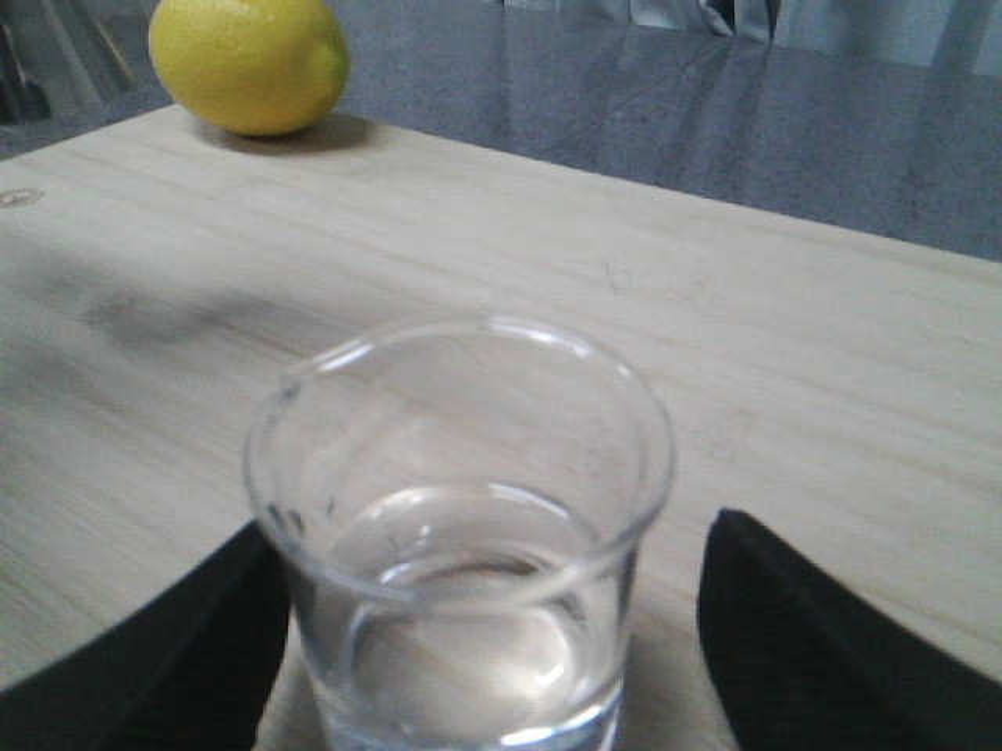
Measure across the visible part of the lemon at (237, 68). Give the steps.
Actual size ~ 7.6 cm
Opposite edges: (155, 68), (348, 68)
Apparent size = 348 - 155 = 193 px
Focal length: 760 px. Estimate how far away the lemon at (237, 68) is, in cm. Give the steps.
Depth = focal length * actual size / apparent size = 760 * 7.6 / 193 = 29.9 cm
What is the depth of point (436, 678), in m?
0.121
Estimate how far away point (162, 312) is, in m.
0.221
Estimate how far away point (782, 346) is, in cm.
20.8
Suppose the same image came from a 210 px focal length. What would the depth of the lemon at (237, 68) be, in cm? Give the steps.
Depth = focal length * actual size / apparent size = 210 * 7.6 / 193 = 8.3 cm
